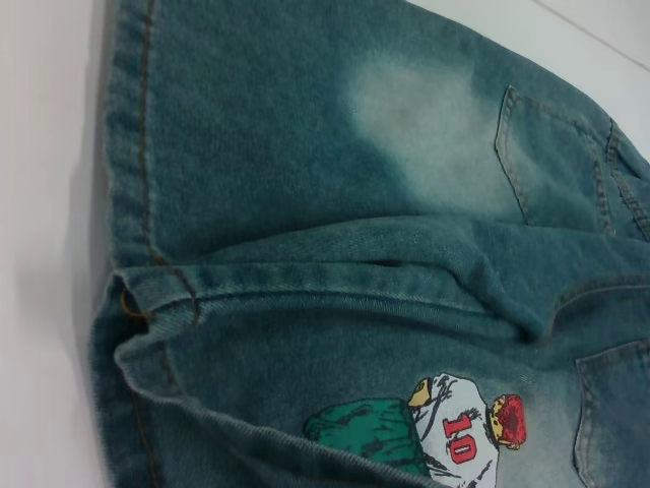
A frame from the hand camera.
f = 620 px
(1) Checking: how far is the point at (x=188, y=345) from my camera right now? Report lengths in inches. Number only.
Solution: 7.7
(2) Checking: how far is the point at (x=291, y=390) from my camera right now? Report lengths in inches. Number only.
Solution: 8.5
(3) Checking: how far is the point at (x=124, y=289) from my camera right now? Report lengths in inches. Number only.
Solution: 6.8
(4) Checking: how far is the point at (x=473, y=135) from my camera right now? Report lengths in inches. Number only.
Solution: 14.2
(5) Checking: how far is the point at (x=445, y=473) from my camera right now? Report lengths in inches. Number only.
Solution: 10.0
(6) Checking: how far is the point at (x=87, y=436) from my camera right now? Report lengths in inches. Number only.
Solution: 6.9
